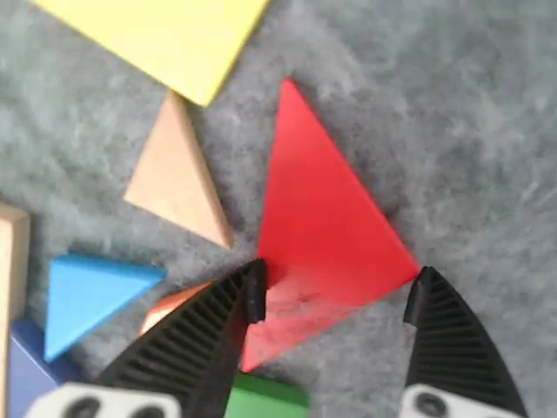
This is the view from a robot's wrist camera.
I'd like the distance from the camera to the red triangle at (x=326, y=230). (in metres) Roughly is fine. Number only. 0.12
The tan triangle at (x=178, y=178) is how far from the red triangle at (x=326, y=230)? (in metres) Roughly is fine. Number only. 0.05
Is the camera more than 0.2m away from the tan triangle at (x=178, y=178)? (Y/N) N.
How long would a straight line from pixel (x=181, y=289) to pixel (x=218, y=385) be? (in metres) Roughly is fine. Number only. 0.05
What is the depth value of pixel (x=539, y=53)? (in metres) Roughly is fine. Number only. 0.11
